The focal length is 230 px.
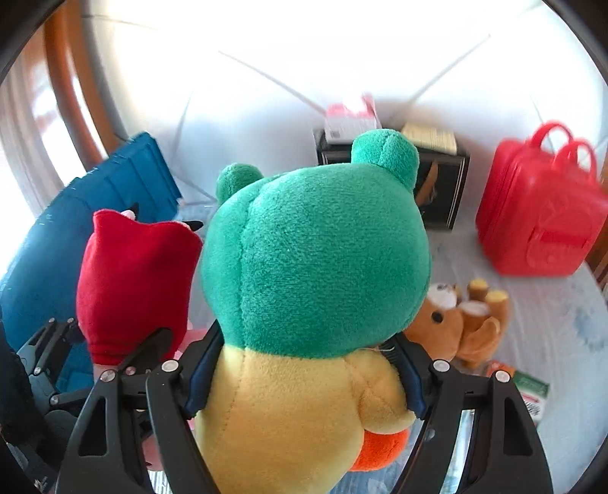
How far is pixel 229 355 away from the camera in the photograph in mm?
80

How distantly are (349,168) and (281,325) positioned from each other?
62mm

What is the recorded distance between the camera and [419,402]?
6.1 cm

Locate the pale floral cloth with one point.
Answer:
[551,331]

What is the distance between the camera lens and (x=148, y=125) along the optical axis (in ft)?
1.68

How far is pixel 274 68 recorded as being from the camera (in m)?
0.38

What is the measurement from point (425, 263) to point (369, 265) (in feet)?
0.09

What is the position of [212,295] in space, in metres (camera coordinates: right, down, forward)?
(-0.036, 0.016, 0.087)

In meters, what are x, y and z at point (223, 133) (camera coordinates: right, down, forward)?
(-0.208, -0.312, 0.515)

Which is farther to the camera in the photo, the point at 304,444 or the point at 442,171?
the point at 442,171

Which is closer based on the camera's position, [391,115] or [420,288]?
[420,288]

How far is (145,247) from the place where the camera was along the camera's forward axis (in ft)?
0.44

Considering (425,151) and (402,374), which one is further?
(425,151)

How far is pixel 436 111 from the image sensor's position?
1.202 ft

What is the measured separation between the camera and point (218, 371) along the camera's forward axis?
0.08 m

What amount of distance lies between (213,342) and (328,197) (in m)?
0.07

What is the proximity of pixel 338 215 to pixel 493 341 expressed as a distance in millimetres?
281

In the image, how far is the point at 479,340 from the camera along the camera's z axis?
20.5 cm

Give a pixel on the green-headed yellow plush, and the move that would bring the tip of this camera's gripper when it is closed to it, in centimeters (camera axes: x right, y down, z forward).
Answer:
(315,266), offset (0.2, -3.3, -5.6)
